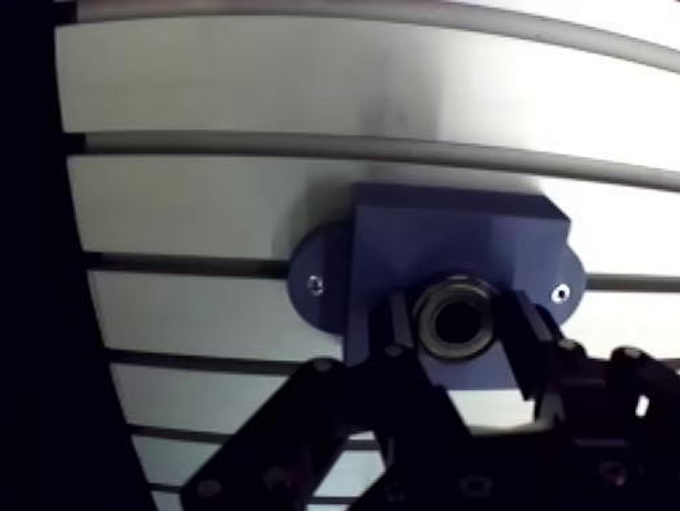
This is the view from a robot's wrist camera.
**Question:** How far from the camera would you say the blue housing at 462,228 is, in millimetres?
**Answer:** 170 mm

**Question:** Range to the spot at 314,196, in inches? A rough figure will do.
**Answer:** 7 in

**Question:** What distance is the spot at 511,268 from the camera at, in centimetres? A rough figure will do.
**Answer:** 18 cm

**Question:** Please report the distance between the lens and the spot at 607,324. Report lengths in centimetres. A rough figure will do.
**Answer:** 22 cm

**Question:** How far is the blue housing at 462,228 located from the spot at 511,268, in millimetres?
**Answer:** 25 mm

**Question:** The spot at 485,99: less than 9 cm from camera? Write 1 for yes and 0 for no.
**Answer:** 0

